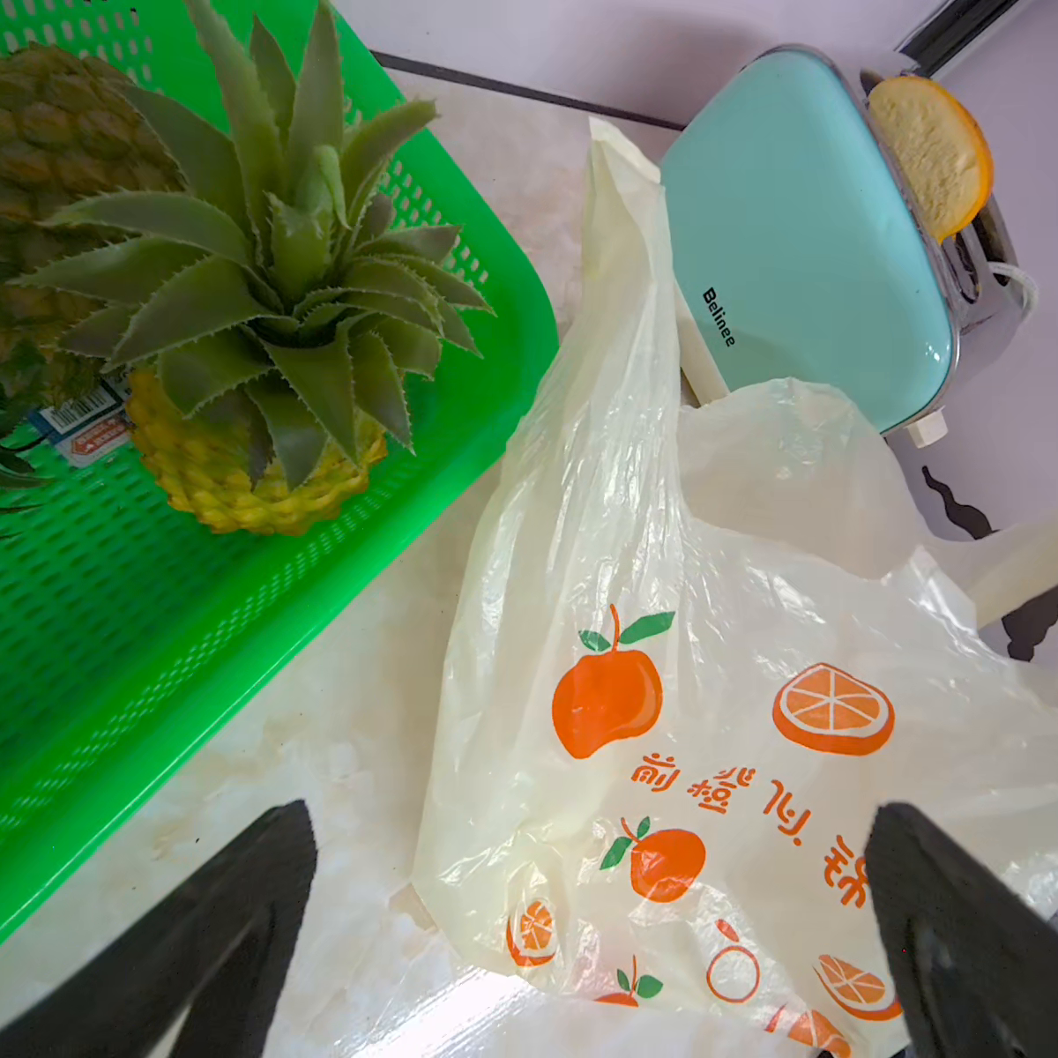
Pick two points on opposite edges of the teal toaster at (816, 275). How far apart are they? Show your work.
Actual size ≈ 24.9 cm
Opposite edges: (670, 149), (949, 390)
Apparent size = √((949 − 670)² + (390 − 149)²) = 369 px
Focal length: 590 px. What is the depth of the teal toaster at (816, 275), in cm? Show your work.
Depth = focal length × actual size / apparent size = 590 × 24.9 / 369 = 39.8 cm
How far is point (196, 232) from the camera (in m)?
0.127
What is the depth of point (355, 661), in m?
0.315
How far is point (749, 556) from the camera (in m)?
0.230
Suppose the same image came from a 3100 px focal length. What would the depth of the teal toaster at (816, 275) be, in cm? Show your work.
Depth = focal length × actual size / apparent size = 3100 × 24.9 / 369 = 209.2 cm
